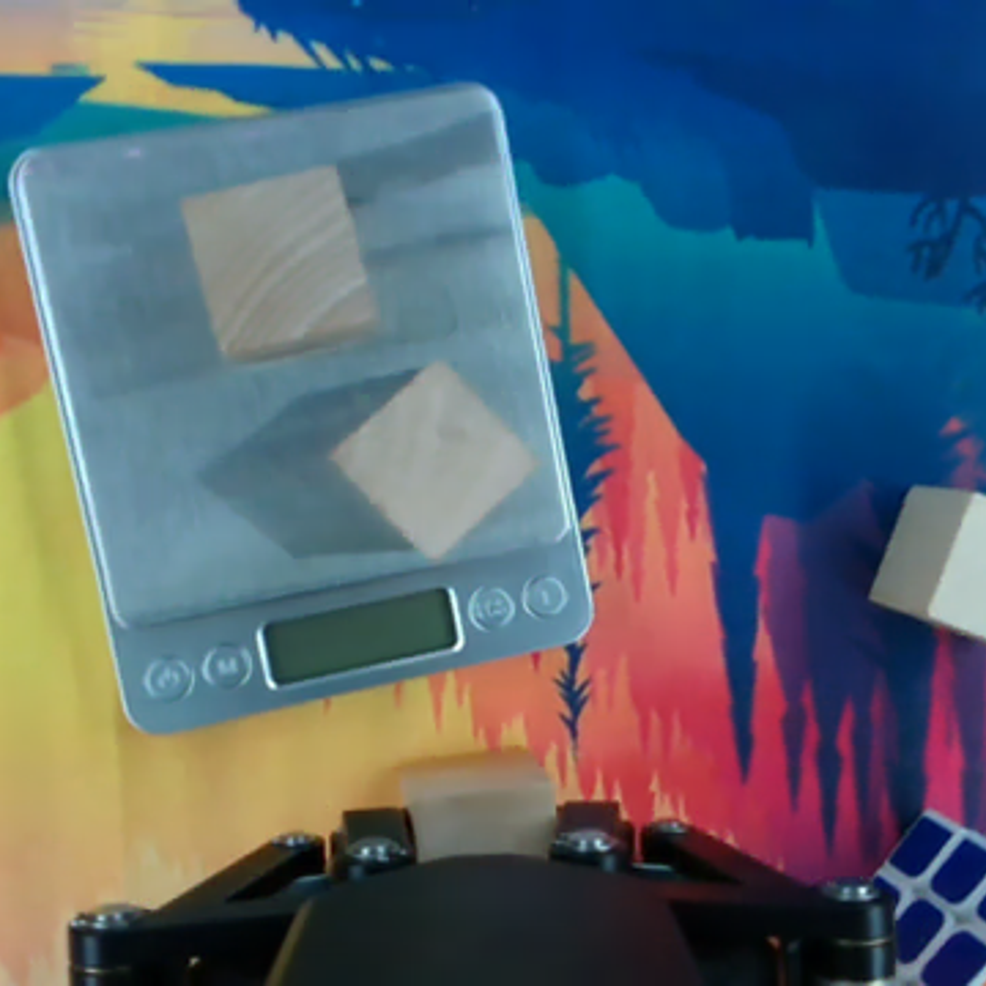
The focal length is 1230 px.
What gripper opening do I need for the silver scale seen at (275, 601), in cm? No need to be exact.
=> 10 cm
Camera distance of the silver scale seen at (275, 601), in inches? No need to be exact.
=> 11 in
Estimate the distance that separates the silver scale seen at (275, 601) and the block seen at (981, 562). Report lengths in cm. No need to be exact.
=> 16 cm
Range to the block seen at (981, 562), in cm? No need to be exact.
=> 28 cm
